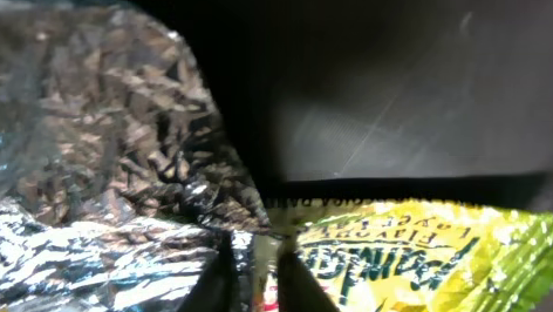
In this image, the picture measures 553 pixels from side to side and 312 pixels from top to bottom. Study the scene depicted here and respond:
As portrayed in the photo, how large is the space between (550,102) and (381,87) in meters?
0.033

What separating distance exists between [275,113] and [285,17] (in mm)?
18

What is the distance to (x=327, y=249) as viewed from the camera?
89mm

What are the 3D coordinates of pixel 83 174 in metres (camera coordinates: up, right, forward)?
(-0.003, -0.035, 0.067)

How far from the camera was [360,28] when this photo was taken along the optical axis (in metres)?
0.063

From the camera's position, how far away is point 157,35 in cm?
5.8

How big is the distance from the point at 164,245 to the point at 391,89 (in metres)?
0.054

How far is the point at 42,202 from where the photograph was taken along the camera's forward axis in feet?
0.224

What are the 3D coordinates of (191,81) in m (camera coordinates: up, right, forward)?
(0.013, -0.014, 0.063)

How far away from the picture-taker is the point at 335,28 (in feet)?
0.205

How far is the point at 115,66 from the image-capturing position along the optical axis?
0.195 feet

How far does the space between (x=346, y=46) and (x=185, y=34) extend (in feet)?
0.089

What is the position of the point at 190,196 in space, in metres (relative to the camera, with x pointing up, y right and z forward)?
(-0.008, -0.017, 0.073)

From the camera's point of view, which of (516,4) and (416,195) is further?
(416,195)

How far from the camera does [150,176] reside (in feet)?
0.229

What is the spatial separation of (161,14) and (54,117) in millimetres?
25

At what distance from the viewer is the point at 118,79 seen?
0.061 metres

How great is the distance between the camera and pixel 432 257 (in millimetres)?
95

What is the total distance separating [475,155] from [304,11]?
0.156 ft
